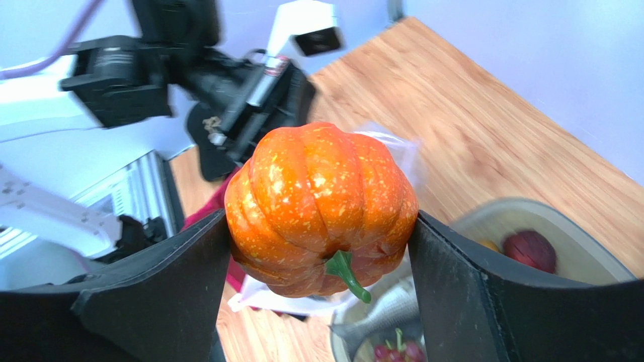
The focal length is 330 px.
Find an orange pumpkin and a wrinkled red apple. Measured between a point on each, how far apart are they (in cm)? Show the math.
Orange pumpkin: pixel (320, 201), depth ≈ 11.4 cm
Wrinkled red apple: pixel (529, 248), depth ≈ 43.5 cm
Offset in the image plane ≈ 29.7 cm
Depth offset = 43.5 - 11.4 = 32.1 cm
Distance = √(offset in the image plane² + depth offset²) = √(29.7² + 32.1²) = 43.7 cm
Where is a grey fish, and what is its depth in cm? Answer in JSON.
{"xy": [394, 312], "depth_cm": 45.8}
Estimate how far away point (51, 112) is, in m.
0.296
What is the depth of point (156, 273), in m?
0.081
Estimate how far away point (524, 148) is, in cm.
56.7
